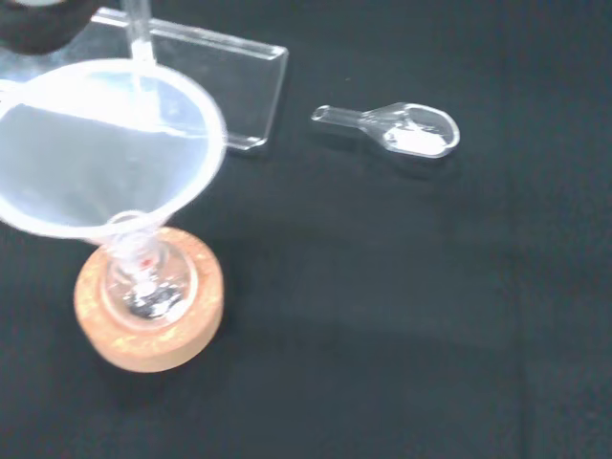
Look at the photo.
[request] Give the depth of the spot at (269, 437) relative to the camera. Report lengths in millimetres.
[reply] ~325 mm.
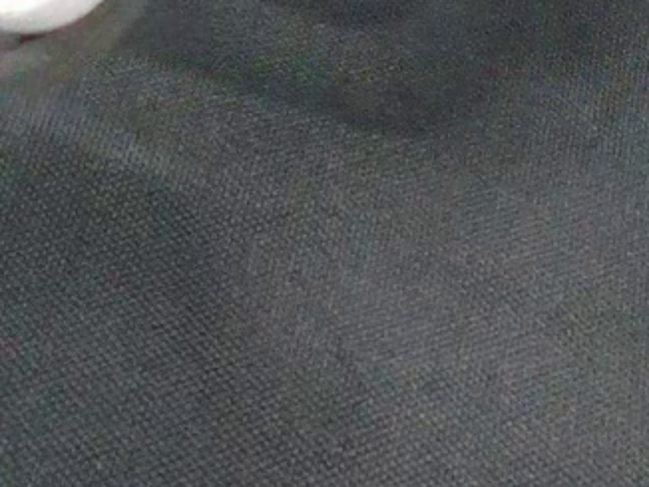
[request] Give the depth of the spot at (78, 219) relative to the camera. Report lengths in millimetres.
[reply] ~134 mm.
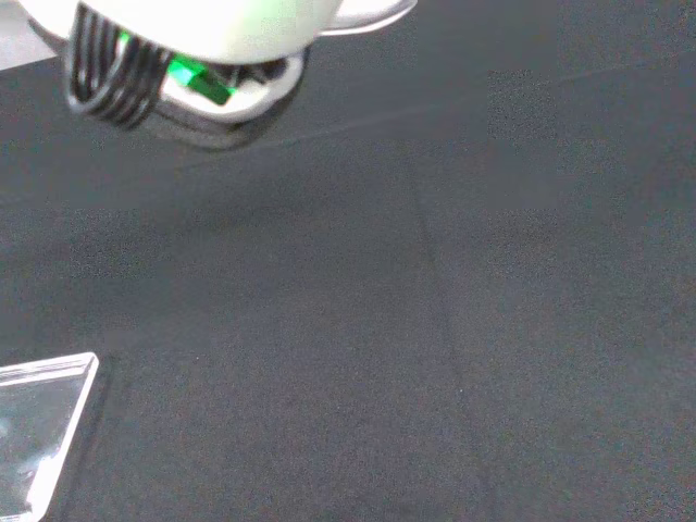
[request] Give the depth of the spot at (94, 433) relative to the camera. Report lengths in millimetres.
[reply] ~323 mm.
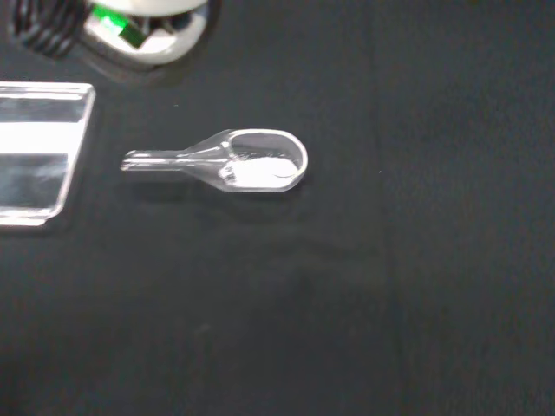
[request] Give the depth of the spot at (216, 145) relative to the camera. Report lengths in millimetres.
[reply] ~322 mm.
